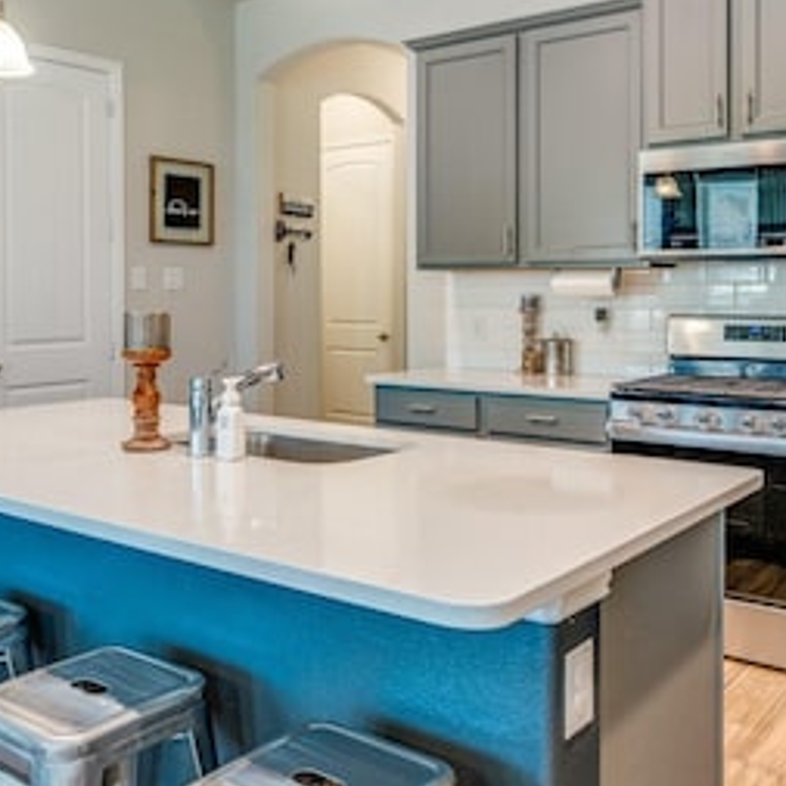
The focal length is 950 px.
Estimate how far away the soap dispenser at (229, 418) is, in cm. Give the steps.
Opposite edges: (229, 375), (229, 460)
True size: about 19.1 cm
Size in the image = 460 - 375 = 85 px
Distance from the camera = focal length * true size / size in the image = 950 * 19.1 / 85 = 213.5 cm
